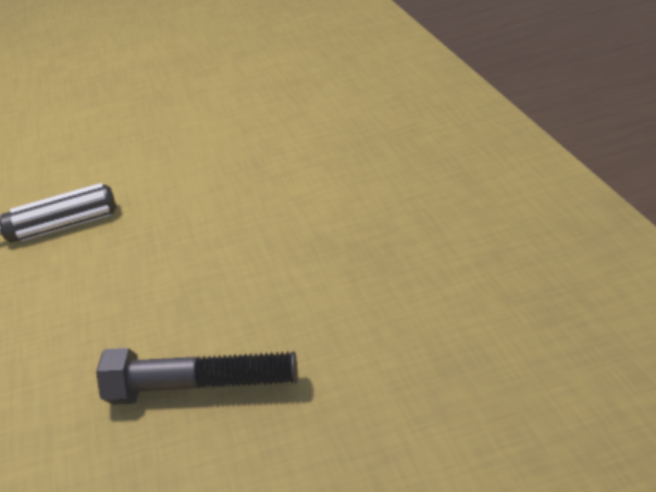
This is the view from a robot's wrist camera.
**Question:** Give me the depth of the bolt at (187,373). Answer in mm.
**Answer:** It's 367 mm away.

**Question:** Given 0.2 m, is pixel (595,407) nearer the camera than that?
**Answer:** no

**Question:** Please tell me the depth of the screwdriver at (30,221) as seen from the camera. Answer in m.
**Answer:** It's about 0.487 m away.

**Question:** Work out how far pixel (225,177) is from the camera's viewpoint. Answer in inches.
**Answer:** It's roughly 20.9 in from the lens.

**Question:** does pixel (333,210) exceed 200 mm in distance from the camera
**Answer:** yes

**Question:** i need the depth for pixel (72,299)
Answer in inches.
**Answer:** The depth is 17.6 in.

